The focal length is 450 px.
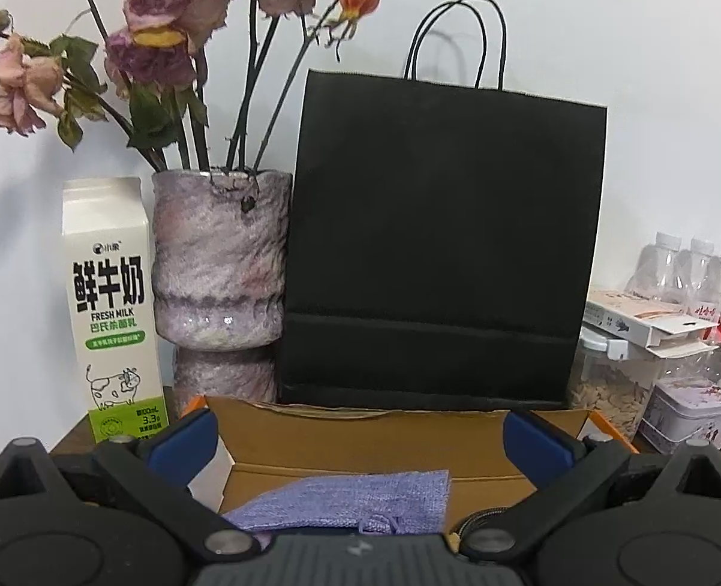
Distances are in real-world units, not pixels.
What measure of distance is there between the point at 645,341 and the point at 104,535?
1.330ft

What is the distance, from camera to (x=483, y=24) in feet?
1.323

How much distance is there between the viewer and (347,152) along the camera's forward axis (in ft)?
1.119

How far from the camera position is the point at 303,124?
33.7 centimetres

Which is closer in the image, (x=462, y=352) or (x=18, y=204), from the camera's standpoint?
(x=462, y=352)

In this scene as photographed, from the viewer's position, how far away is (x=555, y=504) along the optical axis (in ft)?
0.220

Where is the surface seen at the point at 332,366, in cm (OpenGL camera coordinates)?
(-2.4, -6.2, -37.8)

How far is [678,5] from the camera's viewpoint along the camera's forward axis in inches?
14.68

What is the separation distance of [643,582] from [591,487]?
1.18 inches

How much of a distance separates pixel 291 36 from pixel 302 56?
0.027 meters

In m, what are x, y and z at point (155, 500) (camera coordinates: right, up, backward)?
(-0.036, -0.037, -0.067)

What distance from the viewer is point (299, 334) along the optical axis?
0.372 meters

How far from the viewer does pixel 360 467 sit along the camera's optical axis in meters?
0.349

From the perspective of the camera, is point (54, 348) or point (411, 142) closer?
point (411, 142)

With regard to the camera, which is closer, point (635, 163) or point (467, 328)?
point (467, 328)

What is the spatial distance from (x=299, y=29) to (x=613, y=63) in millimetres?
354

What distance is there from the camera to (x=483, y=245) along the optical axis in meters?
0.351
